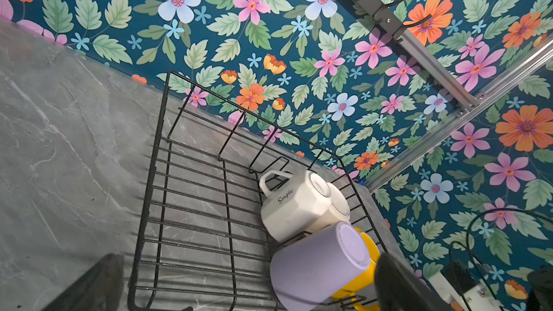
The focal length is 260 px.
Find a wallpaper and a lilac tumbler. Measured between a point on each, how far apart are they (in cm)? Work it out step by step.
Wallpaper: at (540, 155), depth ≈ 62.9 cm
Lilac tumbler: at (316, 265), depth ≈ 33.9 cm
Gap in the image plane ≈ 63.7 cm
Depth gap = 62.9 - 33.9 = 29.0 cm
Straight-line distance = √(gap in the image plane² + depth gap²) = √(63.7² + 29.0²) = 70.0 cm
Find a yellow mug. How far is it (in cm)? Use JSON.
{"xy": [365, 284], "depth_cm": 40.5}
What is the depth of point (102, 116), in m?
0.434
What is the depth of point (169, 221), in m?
0.379
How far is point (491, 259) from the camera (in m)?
0.640
